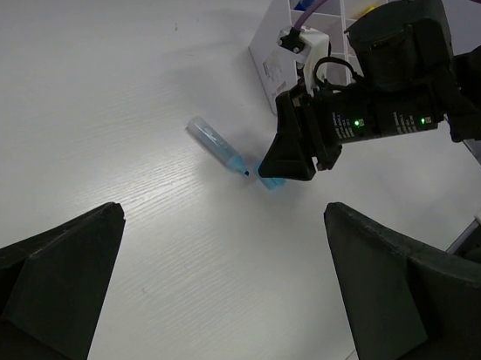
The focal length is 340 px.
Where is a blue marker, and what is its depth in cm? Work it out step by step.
Location: (197, 126)
Edge pixels: (190, 120), (248, 174)
Span in the image = sqrt((248 - 190)^2 + (174 - 120)^2) = 79 px
Actual span: about 10.1 cm
Distance from the camera = focal length * actual span / span in the image = 340 * 10.1 / 79 = 43.5 cm
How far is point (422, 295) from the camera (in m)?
0.073
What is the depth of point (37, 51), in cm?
40.7
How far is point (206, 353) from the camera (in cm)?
34.1
